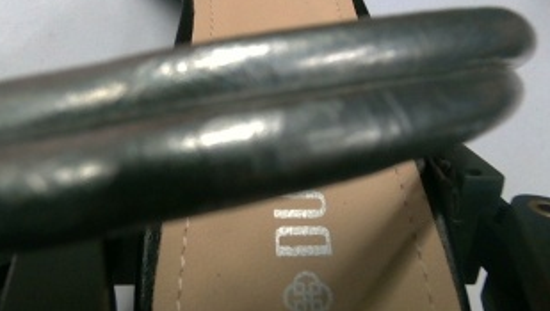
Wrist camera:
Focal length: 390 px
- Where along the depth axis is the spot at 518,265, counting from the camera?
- approximately 6.3cm
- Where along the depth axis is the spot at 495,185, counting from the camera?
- approximately 7.4cm
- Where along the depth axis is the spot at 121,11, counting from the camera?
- approximately 12.9cm
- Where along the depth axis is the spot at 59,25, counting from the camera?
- approximately 12.3cm
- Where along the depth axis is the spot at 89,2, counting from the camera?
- approximately 12.8cm
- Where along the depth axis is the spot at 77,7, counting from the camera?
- approximately 12.6cm
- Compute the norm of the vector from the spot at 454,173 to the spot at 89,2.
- approximately 12.4cm
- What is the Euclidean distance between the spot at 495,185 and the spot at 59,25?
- approximately 13.2cm
